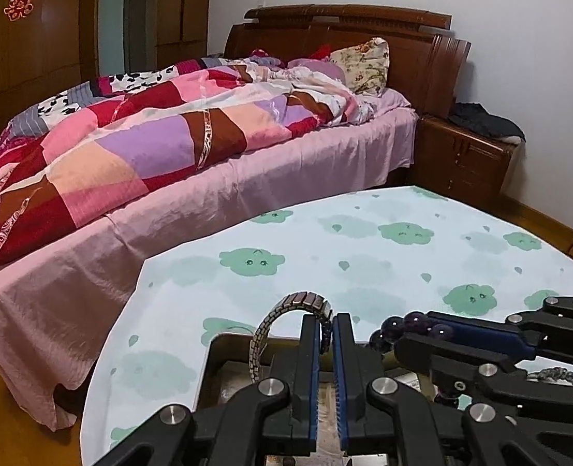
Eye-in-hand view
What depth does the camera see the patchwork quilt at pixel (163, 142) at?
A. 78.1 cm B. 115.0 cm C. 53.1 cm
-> A
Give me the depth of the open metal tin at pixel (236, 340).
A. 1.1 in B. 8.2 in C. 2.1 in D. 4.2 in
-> B
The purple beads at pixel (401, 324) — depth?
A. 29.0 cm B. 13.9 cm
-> B
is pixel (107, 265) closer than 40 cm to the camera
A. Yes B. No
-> B
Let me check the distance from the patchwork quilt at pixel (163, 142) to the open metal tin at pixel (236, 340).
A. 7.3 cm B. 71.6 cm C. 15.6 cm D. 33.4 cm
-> B
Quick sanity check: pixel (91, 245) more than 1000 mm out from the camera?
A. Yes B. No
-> B
